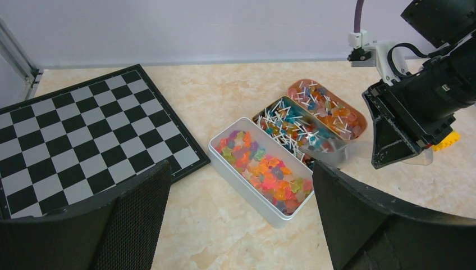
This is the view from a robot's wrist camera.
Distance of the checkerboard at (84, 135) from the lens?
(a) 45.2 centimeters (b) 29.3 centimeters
a

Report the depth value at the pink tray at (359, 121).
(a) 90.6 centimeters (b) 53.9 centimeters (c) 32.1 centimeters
b

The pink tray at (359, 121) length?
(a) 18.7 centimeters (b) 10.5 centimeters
a

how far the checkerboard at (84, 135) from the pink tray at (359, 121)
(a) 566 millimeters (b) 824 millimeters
a

